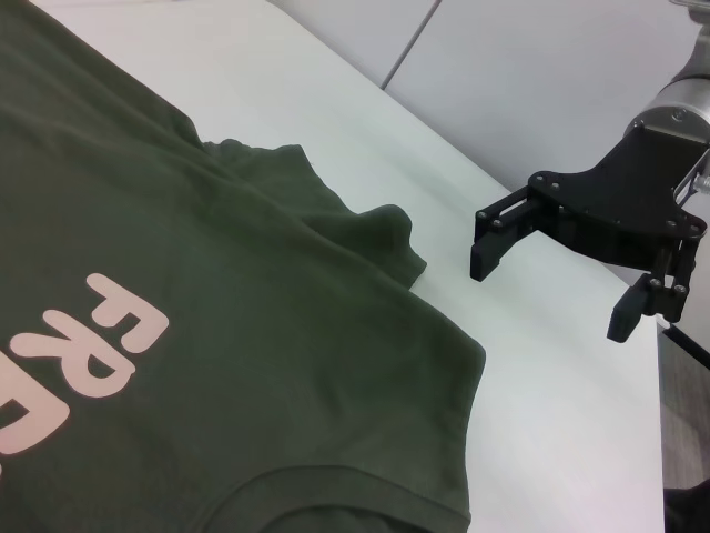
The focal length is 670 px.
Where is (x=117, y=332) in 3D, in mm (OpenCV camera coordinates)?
(-111, 30, 328)

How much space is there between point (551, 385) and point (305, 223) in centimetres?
22.6

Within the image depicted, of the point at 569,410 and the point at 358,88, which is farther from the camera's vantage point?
the point at 358,88

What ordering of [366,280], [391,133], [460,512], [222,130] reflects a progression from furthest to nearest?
[391,133], [222,130], [366,280], [460,512]

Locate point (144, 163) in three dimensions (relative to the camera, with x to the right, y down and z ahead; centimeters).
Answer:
(-12.8, -6.8, 42.8)

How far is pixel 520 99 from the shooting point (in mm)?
746

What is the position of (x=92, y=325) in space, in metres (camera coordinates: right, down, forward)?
(-0.121, 0.026, 0.324)

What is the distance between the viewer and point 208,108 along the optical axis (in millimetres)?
538

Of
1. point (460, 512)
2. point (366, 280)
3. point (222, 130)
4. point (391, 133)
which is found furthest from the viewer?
point (391, 133)

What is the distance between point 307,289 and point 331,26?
482 mm

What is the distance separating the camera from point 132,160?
0.424 m

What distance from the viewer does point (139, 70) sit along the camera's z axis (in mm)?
522

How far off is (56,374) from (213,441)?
0.075m

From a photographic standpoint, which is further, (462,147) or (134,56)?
(462,147)

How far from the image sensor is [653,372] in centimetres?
63.8

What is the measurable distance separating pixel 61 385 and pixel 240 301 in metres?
0.119

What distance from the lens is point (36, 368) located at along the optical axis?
291 millimetres

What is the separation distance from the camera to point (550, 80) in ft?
2.379

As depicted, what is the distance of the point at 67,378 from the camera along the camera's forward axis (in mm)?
296

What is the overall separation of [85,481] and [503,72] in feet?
2.045

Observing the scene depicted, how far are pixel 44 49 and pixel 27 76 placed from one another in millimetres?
40

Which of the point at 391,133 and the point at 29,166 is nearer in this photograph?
the point at 29,166

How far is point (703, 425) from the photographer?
5.911 ft
